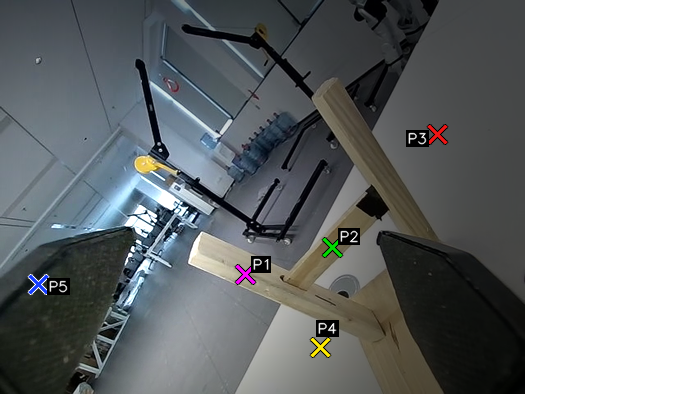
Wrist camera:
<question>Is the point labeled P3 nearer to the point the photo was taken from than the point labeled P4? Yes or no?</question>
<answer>no</answer>
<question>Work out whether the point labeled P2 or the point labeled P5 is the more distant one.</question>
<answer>the point labeled P2</answer>
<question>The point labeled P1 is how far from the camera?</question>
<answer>approx. 21.6 cm</answer>
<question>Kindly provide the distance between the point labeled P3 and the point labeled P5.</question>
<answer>approx. 50.5 cm</answer>
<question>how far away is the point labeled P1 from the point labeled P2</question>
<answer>approx. 8.3 cm</answer>
